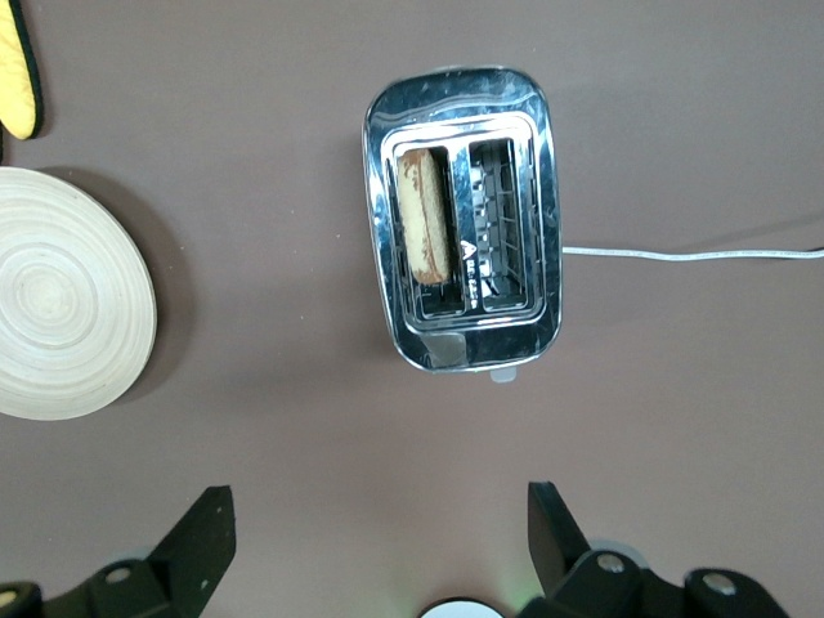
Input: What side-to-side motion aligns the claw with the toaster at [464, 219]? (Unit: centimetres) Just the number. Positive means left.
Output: -5.3
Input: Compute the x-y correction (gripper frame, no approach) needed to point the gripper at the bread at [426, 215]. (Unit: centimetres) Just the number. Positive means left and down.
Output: (-2.3, -10.9)
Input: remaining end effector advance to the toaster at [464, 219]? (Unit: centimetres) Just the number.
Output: 25.7
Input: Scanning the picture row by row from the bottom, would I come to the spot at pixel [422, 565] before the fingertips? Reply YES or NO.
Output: YES
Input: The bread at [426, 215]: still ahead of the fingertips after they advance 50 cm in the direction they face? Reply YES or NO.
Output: NO
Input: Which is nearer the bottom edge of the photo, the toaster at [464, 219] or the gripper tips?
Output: the gripper tips
